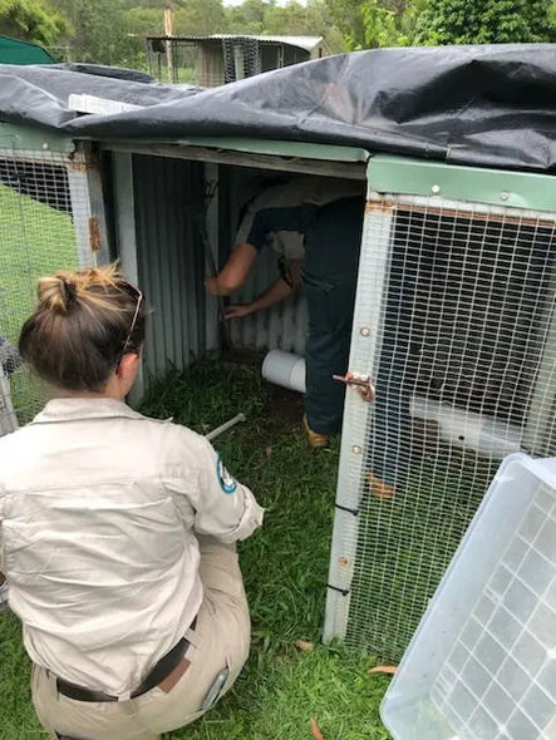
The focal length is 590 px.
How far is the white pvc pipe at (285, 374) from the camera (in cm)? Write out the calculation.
Endpoints: (270, 350), (304, 392)
Real size ≈ 36.4 cm
Size in pixels = √((304 - 270)² + (392 - 350)²) = 54 px
Distance = focal length × real size / size in pixels = 590 × 36.4 / 54 = 397.7 cm
